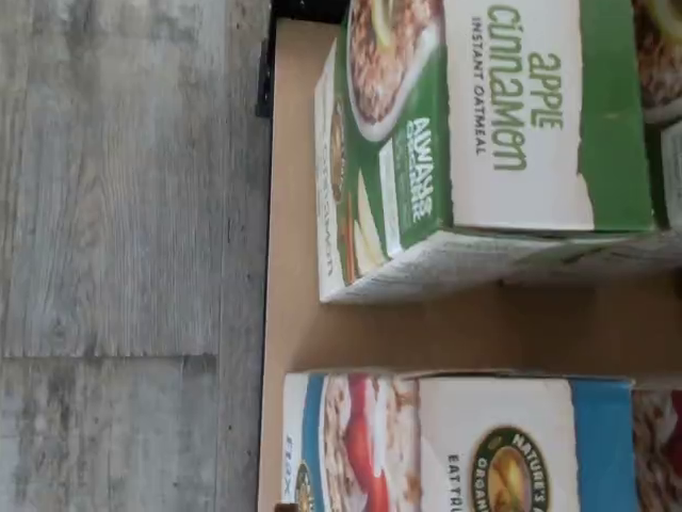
- the depth at the surface at (x=68, y=392) in cm?
- around 40.8 cm
- Please identify which of the surface at (x=357, y=445) and the surface at (x=315, y=308) is nearest the camera.
- the surface at (x=357, y=445)
- Is the distance from the camera to the surface at (x=120, y=34) greater than the distance to the surface at (x=386, y=274)?
- yep
- The surface at (x=38, y=370) is how far from the camera in cm?
- around 40.7 cm
- Report the depth value at the surface at (x=87, y=201). Measure in cm.
- around 43.1 cm
- Please give distance of the surface at (x=120, y=34) from the surface at (x=386, y=274). Measure in cm.
- around 32.2 cm
